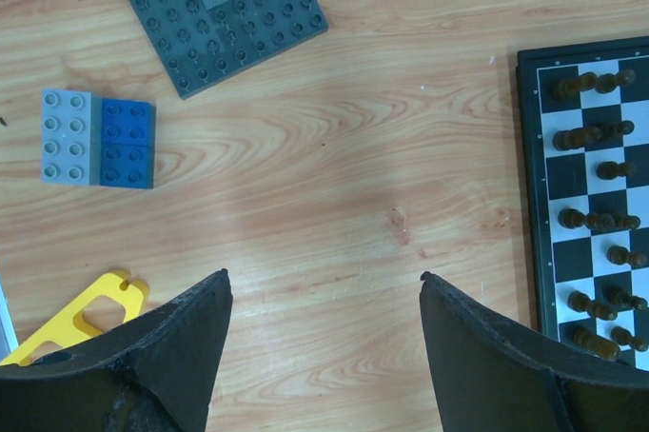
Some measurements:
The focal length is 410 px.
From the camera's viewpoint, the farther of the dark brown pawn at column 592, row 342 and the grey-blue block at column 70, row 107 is the dark brown pawn.
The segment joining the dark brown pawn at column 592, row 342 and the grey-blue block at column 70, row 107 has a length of 43.3 centimetres.
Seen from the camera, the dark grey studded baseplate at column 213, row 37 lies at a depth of 31.1 centimetres.
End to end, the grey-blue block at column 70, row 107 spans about 6.3 centimetres.
